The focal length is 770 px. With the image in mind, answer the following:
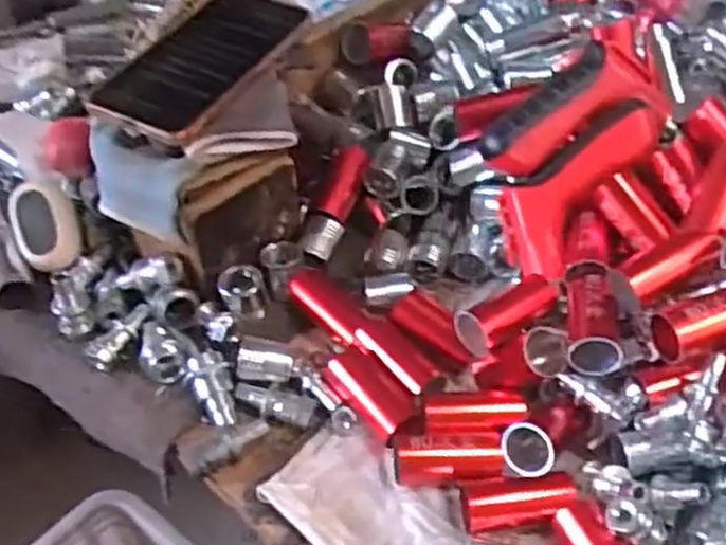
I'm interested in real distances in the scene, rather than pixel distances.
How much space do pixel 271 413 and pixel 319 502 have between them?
64 mm

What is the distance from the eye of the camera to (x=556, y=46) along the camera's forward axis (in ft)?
1.914

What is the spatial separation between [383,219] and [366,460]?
0.201 metres

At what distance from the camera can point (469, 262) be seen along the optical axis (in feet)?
1.831

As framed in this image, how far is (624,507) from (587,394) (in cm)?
7.3

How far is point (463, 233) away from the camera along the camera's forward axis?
57.5cm

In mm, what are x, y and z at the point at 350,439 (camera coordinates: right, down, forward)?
(-7, 103, 467)

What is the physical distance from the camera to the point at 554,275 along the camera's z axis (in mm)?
501

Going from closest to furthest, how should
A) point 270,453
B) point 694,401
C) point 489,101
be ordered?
point 694,401 < point 270,453 < point 489,101

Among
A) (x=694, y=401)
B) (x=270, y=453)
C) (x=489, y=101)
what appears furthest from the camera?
(x=489, y=101)

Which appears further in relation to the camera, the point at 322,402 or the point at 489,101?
the point at 489,101

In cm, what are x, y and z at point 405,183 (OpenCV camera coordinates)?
(3.3, -6.6, 58.2)

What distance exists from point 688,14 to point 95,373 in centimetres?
49.1

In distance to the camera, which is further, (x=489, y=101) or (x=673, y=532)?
(x=489, y=101)

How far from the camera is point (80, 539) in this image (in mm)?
801

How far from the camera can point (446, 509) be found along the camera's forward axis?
1.436 feet

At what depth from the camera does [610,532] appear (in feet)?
1.305

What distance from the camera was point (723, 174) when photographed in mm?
462

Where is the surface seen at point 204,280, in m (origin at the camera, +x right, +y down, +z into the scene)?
(-0.105, 0.006, 0.513)

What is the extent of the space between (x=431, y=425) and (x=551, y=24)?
0.321 m

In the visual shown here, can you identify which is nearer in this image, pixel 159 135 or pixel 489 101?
pixel 159 135

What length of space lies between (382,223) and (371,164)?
0.045 m

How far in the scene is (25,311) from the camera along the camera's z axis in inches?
21.38
